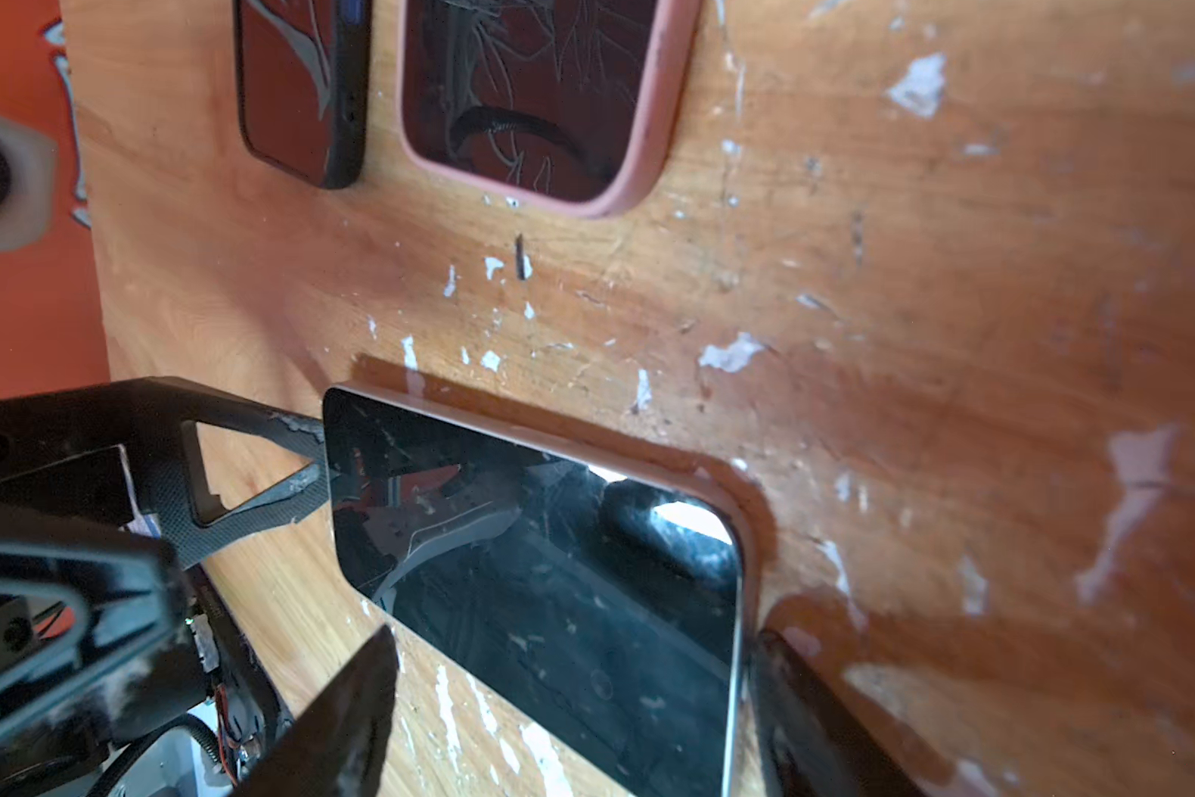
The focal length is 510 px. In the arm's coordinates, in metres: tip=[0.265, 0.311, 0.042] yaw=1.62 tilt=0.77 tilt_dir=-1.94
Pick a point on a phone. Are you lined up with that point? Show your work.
Phone: pixel (562, 563)
Going straight down, the gripper lands at: (624, 609)
Error right in the picture ≈ -0.017 m
Error up in the picture ≈ 0.004 m
Picture right, in the arm's axes = (cos(yaw), sin(yaw)) = (cos(1.62), sin(1.62)) = (-0.049, 0.999)
Picture up, in the arm's axes = (-sin(yaw), cos(yaw)) = (-0.999, -0.049)
Move = error right * picture right + error up * picture up = -0.017 * (-0.049, 0.999) + 0.004 * (-0.999, -0.049) = (-0.003, -0.017) m
Target = tip + move = (0.265, 0.311) + (-0.003, -0.017) = (0.262, 0.294) m
Length of the move = sqrt((-0.003)^2 + (-0.017)^2) = 0.017 m
Lined up (within 0.02 m)? 0.017 < 0.02, so yes
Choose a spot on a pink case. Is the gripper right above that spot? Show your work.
Pink case: pixel (627, 188)
Going straight down, the gripper lands at: (624, 609)
Error right in the picture ≈ 0.001 m
Error up in the picture ≈ 0.079 m
Picture right, in the arm's axes = (cos(yaw), sin(yaw)) = (cos(1.62), sin(1.62)) = (-0.049, 0.999)
Picture up, in the arm's axes = (-sin(yaw), cos(yaw)) = (-0.999, -0.049)
Move = error right * picture right + error up * picture up = 0.001 * (-0.049, 0.999) + 0.079 * (-0.999, -0.049) = (-0.079, -0.003) m
Target = tip + move = (0.265, 0.311) + (-0.079, -0.003) = (0.186, 0.308) m
Length of the move = sqrt((-0.079)^2 + (-0.003)^2) = 0.079 m
Lined up (within 0.02 m)? 0.079 >= 0.02, so no
